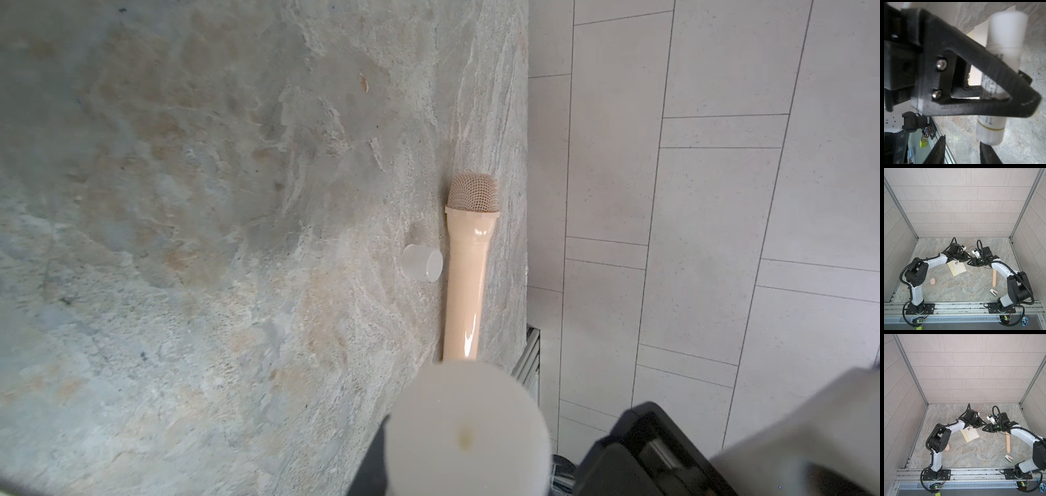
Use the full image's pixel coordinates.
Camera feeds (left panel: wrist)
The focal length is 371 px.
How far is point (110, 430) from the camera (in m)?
0.138
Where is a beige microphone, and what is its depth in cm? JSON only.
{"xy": [467, 267], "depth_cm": 33.7}
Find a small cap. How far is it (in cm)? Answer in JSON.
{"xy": [422, 263], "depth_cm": 28.5}
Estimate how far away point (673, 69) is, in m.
0.487
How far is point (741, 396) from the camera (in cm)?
55.7
